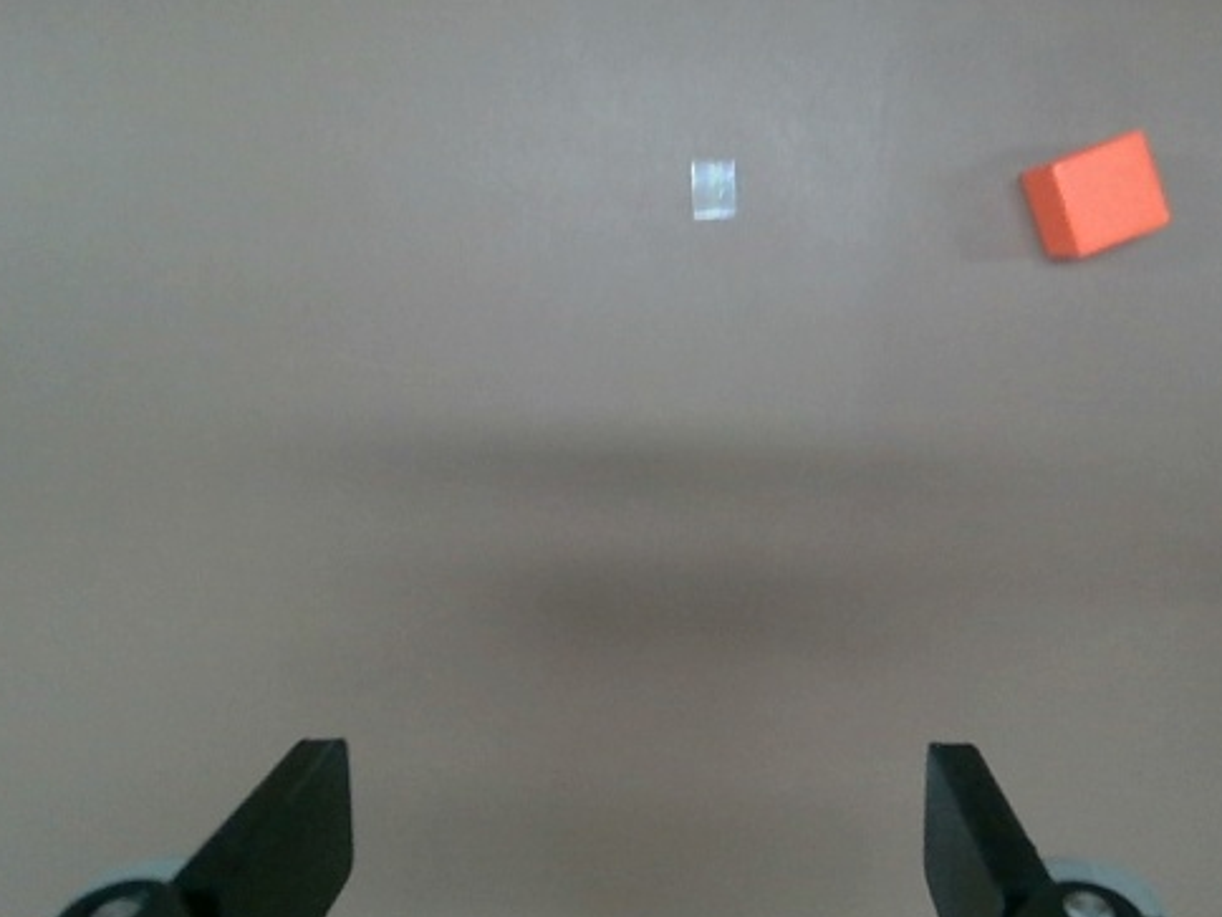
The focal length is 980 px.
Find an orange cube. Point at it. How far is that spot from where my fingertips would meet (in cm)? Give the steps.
Where the fingertips would meet: pixel (640, 765), depth ≈ 16.4 cm
Orange cube: pixel (1094, 195), depth ≈ 48.8 cm
Forward = object depth - fingertip depth = 48.8 - 16.4 = 32.4 cm
Right of the fingertips ≈ 20.7 cm
Down from the fingertips ≈ -16.2 cm
Total distance = √(forward² + right² + down²) = √(32.4² + 20.7² + (-16.2)²) = 41.7 cm
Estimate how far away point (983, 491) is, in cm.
55.9
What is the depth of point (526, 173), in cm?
53.3
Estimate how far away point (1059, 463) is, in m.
0.557
